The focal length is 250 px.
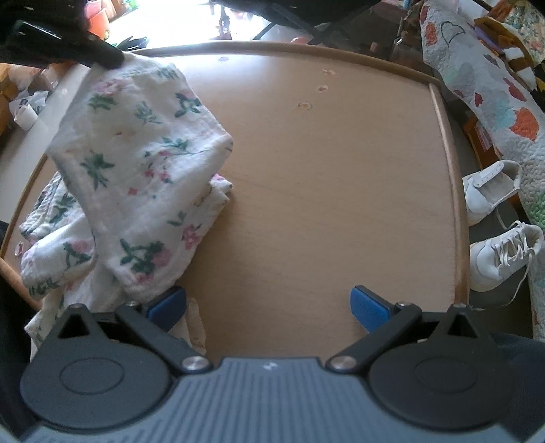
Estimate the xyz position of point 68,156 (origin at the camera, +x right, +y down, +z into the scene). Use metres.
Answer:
(-0.084, -0.030, 0.079)

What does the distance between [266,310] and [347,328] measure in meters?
0.05

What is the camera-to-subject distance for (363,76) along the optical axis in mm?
236

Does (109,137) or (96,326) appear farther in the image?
(109,137)

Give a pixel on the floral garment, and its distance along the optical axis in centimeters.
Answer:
(143, 177), 11.3 centimeters

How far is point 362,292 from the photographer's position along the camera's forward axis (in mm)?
116

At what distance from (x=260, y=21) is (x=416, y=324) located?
172.0cm

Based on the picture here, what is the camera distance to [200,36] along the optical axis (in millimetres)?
1162

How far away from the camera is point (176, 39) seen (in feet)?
3.91

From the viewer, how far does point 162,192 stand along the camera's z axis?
0.12 m

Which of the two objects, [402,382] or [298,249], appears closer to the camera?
[402,382]

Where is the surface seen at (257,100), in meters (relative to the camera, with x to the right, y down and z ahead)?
(-0.011, -0.124, 0.224)

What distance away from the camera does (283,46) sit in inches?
10.15

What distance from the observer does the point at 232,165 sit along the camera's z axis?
0.639 feet

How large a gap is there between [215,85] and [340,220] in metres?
0.20

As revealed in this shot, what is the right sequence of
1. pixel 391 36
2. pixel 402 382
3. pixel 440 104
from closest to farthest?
pixel 402 382 → pixel 440 104 → pixel 391 36

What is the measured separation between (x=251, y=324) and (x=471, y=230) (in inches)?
17.74

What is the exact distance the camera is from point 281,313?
0.15m
